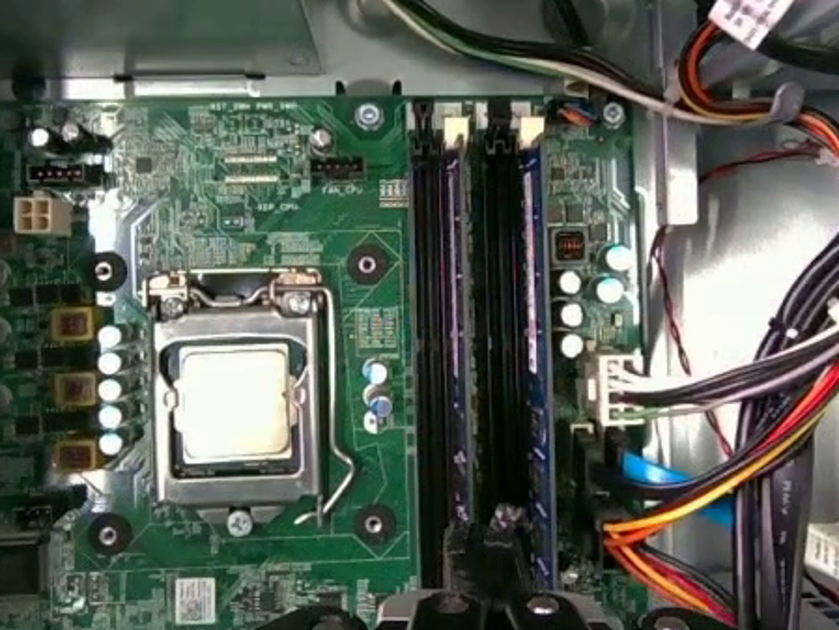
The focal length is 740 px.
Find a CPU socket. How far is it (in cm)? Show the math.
Location: (241, 337)
Endpoints: (239, 272), (239, 505)
Span in pixels = 505 - 272 = 233 px
Physical span ≈ 6.6 cm
Depth = focal length · physical span / span in pixels = 740 · 6.6 / 233 = 21.0 cm
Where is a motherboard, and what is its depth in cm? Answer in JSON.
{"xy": [191, 361], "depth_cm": 20.6}
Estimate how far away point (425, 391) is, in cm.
21.3
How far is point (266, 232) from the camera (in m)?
0.215
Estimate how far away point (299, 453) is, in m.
0.209
